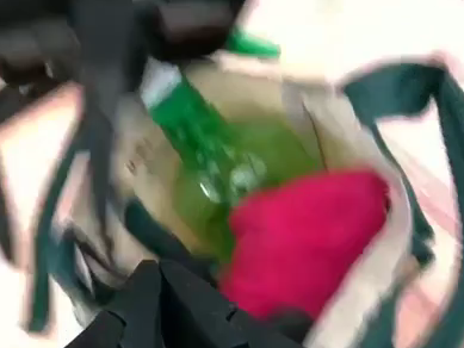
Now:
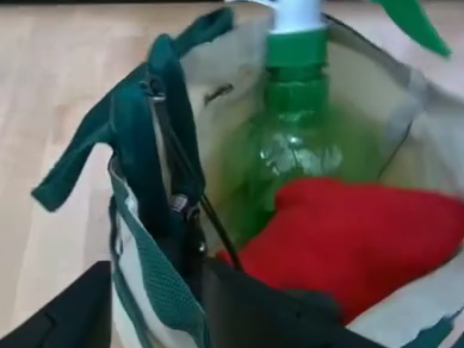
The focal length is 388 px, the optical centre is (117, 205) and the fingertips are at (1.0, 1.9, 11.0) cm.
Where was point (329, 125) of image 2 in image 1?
[239, 141]
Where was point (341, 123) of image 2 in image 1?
[248, 134]
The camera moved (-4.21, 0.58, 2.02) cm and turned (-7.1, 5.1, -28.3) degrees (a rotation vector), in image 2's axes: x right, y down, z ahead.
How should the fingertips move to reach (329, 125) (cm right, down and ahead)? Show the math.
Match in image 1: (239, 141)
Lens distortion: small
Without the rotation = (239, 141) rotated by (7.1, -5.1, 28.3) degrees = (232, 152)
Shift in x = 232 - 329 = -97 px
Pixels from centre = 232 - 117 = 115 px
Depth = (focal length × move right - pixels from centre × move ahead) / shift = (388 × (-4.21) - 115 × 2.02) / (-97) = (-1633.48 - 232.3) / (-97) = -1865.78 / (-97) = 19.2 cm
Right of the camera = (x - centre x) × depth / focal length = (329 - 117) × 19.2 / 388 = 10.5 cm
Down from the camera = (y - centre y) × depth / focal length = (125 - 205) × 19.2 / 388 = -4.0 cm
From the fingertips = (right, down, depth) - fingertips = (10.5, -4.0, 19.2) - (1.0, 1.9, 11.0) = (9.5, -5.9, 8.2) cm
Is that point where the fingertips would close? no
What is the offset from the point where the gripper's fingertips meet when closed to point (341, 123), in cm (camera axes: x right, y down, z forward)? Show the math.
Match in image 1: (248, 134)
Lens distortion: small
Without the rotation = (248, 134) rotated by (7.1, -5.1, 28.3) degrees = (243, 150)
Shift in x = 243 - 341 = -98 px
Pixels from centre = 243 - 117 = 126 px
Depth = (focal length × move right - pixels from centre × move ahead) / shift = (388 × (-4.21) - 126 × 2.02) / (-98) = (-1633.48 - 254.52) / (-98) = -1888 / (-98) = 19.3 cm
Right of the camera = (x - centre x) × depth / focal length = (341 - 117) × 19.3 / 388 = 11.1 cm
Down from the camera = (y - centre y) × depth / focal length = (123 - 205) × 19.3 / 388 = -4.1 cm
From the fingertips = (right, down, depth) - fingertips = (11.1, -4.1, 19.3) - (1.0, 1.9, 11.0) = (10.1, -6.0, 8.3) cm
Is that point where the fingertips would close? no
